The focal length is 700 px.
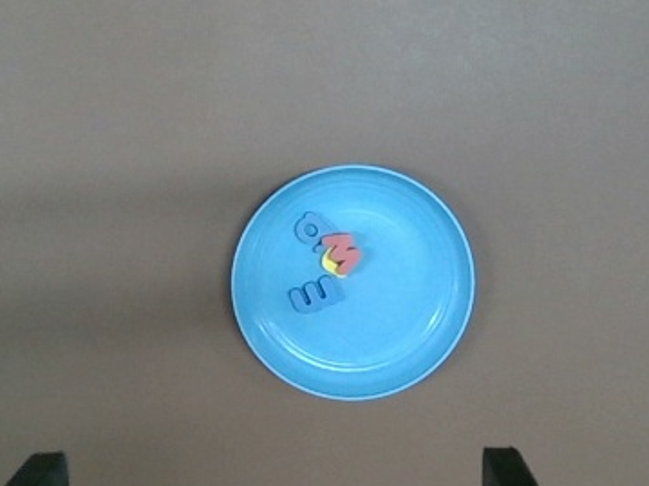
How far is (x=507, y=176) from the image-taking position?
0.577 meters

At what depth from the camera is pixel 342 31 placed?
55.2 cm

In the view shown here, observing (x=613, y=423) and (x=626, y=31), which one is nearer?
(x=626, y=31)

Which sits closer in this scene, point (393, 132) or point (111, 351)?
point (393, 132)

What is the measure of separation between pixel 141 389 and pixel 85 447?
0.076 m

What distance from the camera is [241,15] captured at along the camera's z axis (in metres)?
0.549

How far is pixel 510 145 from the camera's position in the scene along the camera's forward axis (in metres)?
0.571

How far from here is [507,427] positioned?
623 millimetres

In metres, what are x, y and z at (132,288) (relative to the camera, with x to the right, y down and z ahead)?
(-0.162, 0.038, 0.596)

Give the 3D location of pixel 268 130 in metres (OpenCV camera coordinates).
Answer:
(-0.046, -0.092, 0.569)

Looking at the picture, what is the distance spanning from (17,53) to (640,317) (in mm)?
565

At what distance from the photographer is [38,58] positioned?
556 millimetres

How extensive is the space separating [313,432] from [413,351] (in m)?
0.116

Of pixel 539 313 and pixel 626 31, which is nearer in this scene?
pixel 626 31

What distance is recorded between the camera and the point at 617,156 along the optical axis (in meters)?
0.573

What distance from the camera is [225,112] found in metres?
0.566

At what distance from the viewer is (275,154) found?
1.879 feet

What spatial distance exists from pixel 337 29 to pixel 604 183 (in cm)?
25.5

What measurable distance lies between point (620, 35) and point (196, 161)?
1.179ft

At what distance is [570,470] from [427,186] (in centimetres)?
28.8

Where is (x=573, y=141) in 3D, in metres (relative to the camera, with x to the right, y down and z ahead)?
(0.205, -0.084, 0.571)
